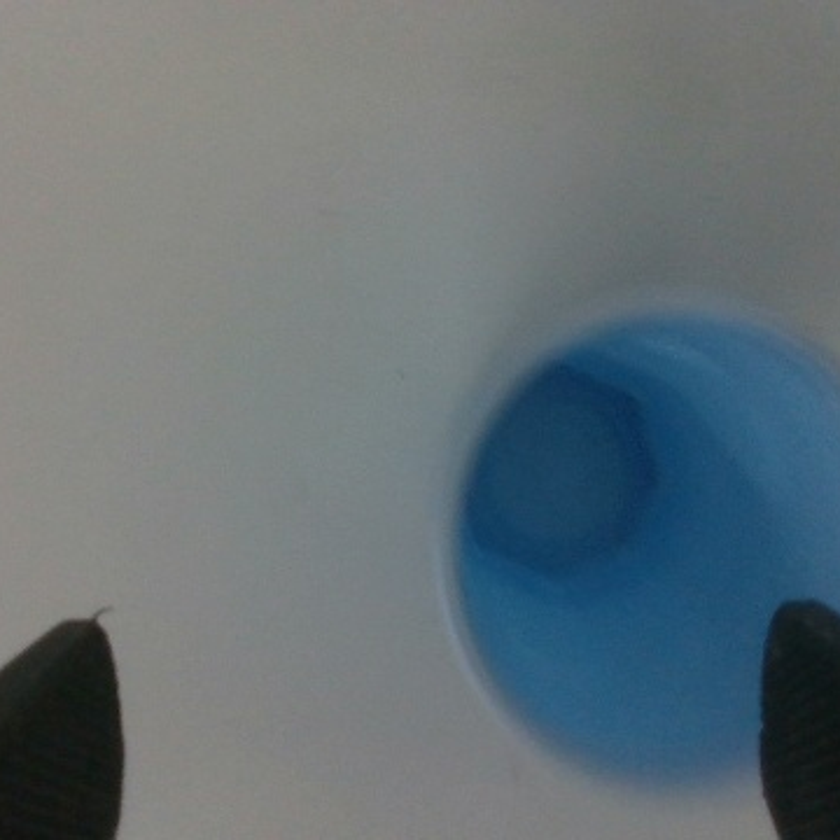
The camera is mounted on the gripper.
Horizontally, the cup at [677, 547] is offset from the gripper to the right.
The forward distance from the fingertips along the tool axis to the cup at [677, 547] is 9.6 cm.
